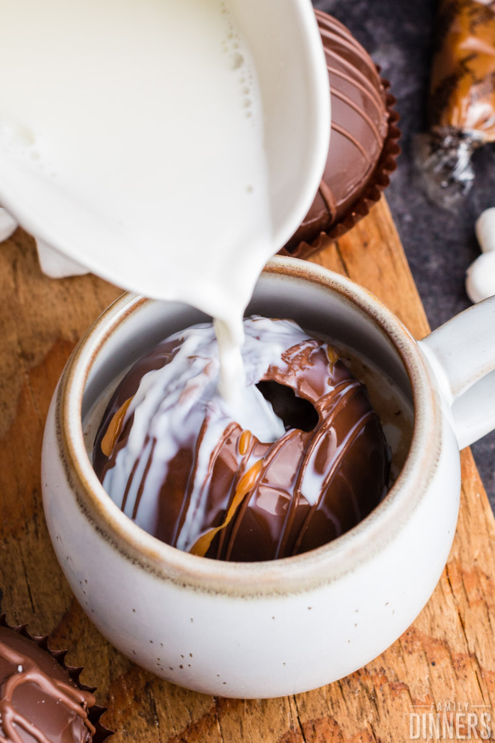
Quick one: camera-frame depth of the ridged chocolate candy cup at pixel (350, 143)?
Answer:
Approx. 320 millimetres.
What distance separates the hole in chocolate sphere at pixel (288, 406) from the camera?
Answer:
Approx. 256 millimetres.
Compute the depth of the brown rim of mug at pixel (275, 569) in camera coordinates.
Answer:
Approx. 205 millimetres.
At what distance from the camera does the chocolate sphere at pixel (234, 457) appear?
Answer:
Approx. 234 millimetres.
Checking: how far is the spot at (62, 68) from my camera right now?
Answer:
Approx. 220 millimetres.
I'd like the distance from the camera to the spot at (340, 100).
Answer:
Approx. 318 millimetres.
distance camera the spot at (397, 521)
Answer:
Approx. 213 millimetres.
